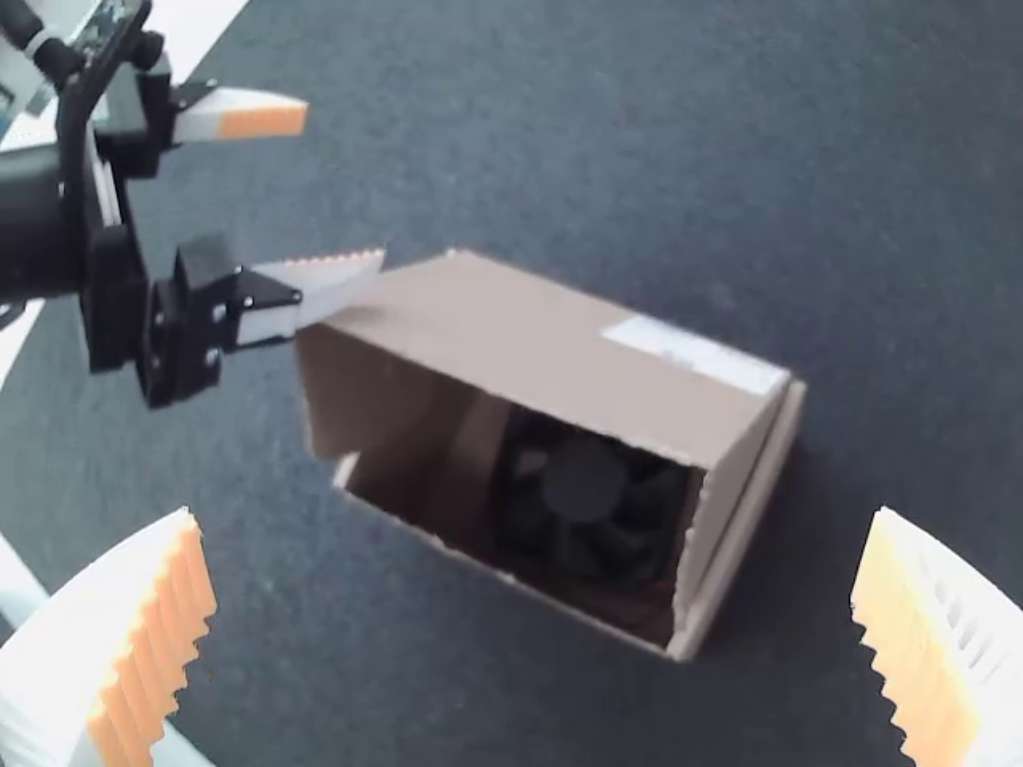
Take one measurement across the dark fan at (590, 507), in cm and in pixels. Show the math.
Actual span ≈ 9.3 cm
Endpoints: (497, 476), (673, 535)
Span in the image = sqrt((673 - 497)^2 + (535 - 476)^2) = 186 px
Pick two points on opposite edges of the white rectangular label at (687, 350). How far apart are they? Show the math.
Actual span ≈ 7.1 cm
Endpoints: (619, 324), (776, 385)
Span in the image = sqrt((776 - 619)^2 + (385 - 324)^2) = 168 px
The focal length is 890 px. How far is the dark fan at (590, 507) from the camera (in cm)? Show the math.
Distance = focal length * actual span / span in the image = 890 * 9.3 / 186 = 44.5 cm
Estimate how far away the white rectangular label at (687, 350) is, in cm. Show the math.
Distance = focal length * actual span / span in the image = 890 * 7.1 / 168 = 37.6 cm
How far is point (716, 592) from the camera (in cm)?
36.1
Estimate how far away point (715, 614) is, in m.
0.42
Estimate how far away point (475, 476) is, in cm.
47.1
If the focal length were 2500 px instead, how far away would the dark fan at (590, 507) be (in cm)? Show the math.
Distance = focal length * actual span / span in the image = 2500 * 9.3 / 186 = 125.0 cm
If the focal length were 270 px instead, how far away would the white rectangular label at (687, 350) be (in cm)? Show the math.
Distance = focal length * actual span / span in the image = 270 * 7.1 / 168 = 11.4 cm
